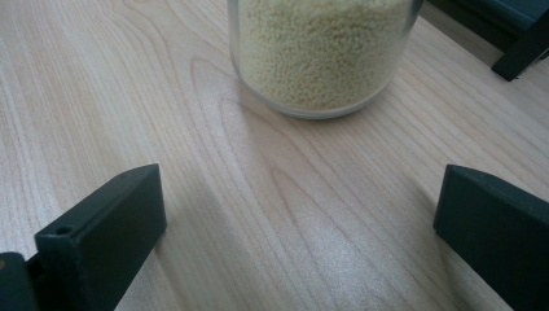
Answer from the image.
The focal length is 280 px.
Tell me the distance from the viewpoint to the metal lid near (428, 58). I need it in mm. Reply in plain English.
I can't spot any metal lid.

Depth order question: does point (198, 233) come after point (40, 30) going away from the camera?
no

Tell me the distance from the viewpoint to point (224, 130). I need it in mm. Reply in plain English.
101 millimetres.

Give the pixel coordinates of a grain jar.
(324, 52)

